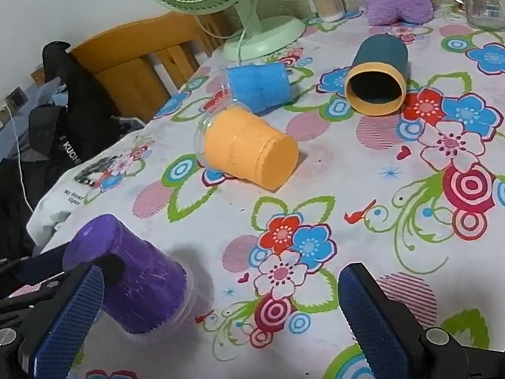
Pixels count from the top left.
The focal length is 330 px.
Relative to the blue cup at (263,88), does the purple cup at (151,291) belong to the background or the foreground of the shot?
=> The foreground
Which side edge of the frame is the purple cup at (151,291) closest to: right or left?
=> Left
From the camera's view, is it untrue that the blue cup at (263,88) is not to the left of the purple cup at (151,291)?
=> No
